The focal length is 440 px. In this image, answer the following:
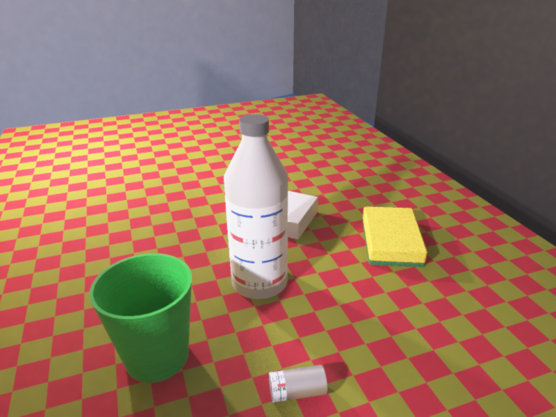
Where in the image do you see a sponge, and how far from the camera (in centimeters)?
[393, 237], 59.2 centimeters

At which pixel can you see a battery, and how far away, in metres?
(297, 383), 0.399 metres

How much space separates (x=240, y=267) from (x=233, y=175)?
0.371ft

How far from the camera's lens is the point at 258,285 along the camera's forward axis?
0.52 m

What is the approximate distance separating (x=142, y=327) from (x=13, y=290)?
267 mm

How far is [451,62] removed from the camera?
1.01 meters

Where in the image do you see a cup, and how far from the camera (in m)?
(140, 293), 0.454 m

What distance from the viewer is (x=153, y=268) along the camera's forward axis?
44.7 centimetres

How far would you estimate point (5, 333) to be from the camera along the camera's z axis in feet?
1.58

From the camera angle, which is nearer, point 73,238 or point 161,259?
point 161,259

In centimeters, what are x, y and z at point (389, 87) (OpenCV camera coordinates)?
(31.5, -34.2, 125.5)

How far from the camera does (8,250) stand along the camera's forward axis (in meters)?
0.61

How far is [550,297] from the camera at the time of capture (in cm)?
52.7

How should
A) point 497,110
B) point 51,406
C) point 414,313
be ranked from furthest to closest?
point 497,110 > point 414,313 > point 51,406

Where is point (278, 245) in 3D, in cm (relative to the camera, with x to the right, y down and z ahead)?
(0.0, 4.2, 49.9)

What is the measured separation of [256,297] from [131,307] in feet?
0.48

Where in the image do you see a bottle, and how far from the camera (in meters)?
(257, 213), 0.466 meters

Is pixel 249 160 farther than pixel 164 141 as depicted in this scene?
No

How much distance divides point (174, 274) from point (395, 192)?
442 millimetres

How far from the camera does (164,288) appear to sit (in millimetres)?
455

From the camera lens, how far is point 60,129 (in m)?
1.01
